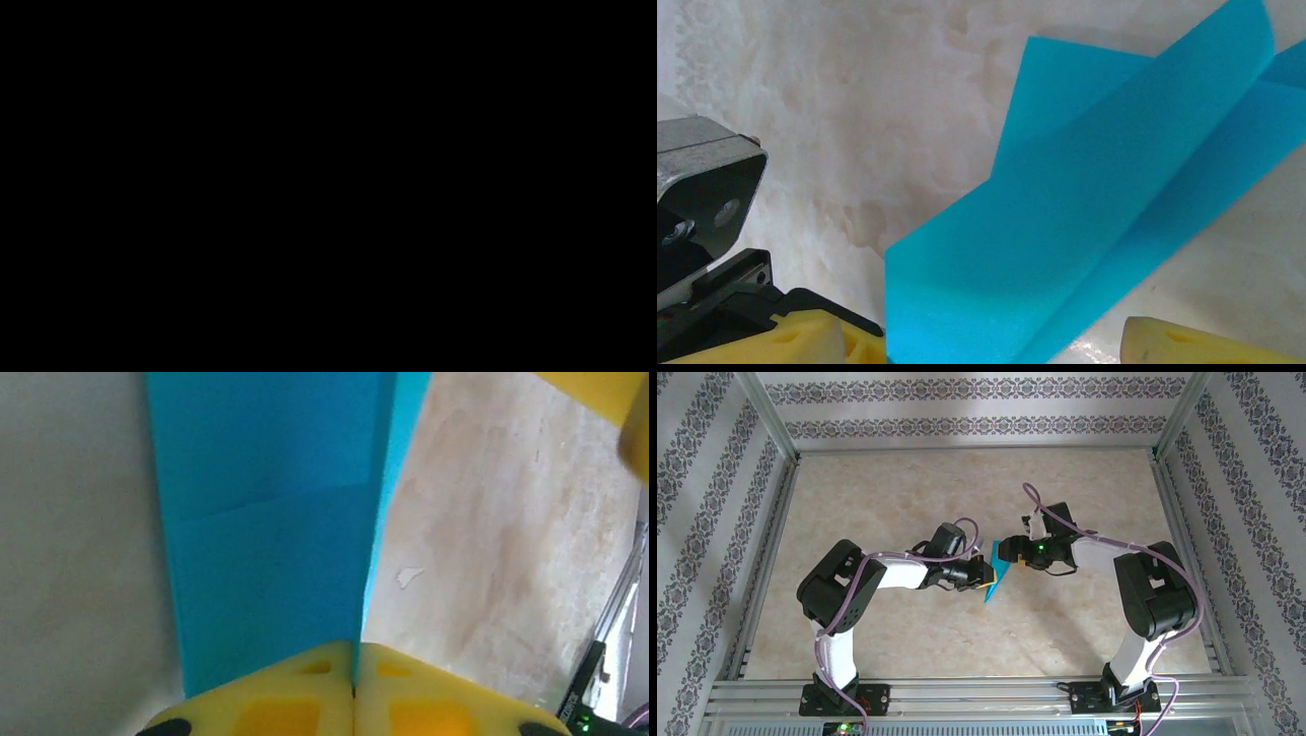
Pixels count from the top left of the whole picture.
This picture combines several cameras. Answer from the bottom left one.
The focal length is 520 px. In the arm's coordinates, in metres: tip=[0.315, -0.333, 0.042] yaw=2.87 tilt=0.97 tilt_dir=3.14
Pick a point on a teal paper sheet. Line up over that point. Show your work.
Teal paper sheet: at (267, 397)
Spot straight below the gripper: (308, 648)
Offset right in the picture ≈ -0.006 m
Offset up in the picture ≈ 0.048 m
Picture right, in the arm's axes = (cos(yaw), sin(yaw)) = (cos(2.87), sin(2.87)) = (-0.963, 0.268)
Picture up, in the arm's axes = (-sin(yaw), cos(yaw)) = (-0.268, -0.963)
Move = offset right · picture right + offset up · picture up = -0.006 · (-0.963, 0.268) + 0.048 · (-0.268, -0.963) = (-0.007, -0.048) m
New position = tip + move = (0.315, -0.333) + (-0.007, -0.048) = (0.308, -0.381) m
Distance to move = √((-0.007)² + (-0.048)²) = 0.049 m
Already lined up (within 0.02 m)? 0.049 ≥ 0.02, so no
